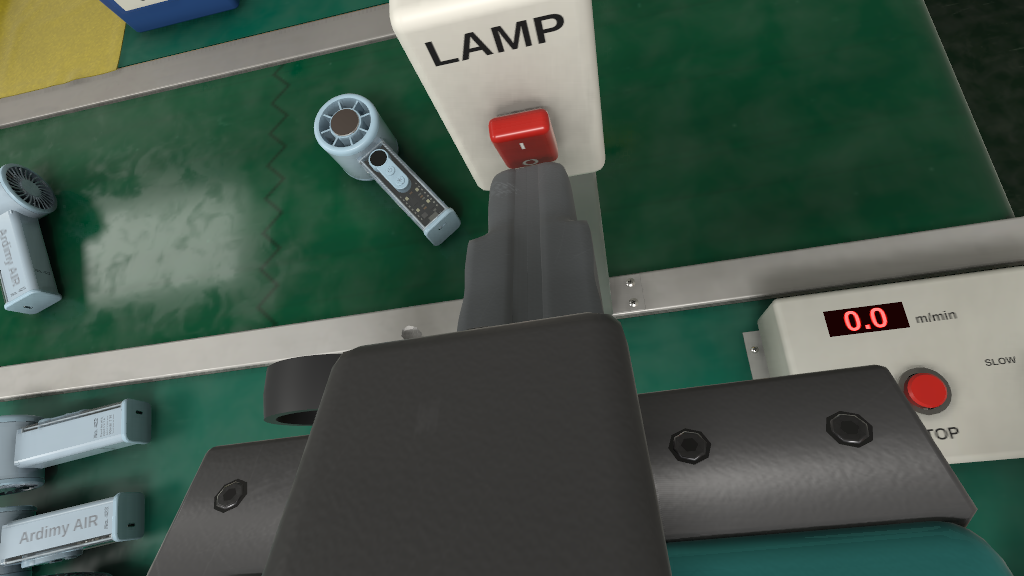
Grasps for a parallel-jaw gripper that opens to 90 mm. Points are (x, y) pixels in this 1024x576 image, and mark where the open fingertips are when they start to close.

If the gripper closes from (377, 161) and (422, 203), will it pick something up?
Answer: No

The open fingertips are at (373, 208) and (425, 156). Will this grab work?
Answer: Yes

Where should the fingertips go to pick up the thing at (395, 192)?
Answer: [[370, 192], [411, 153]]

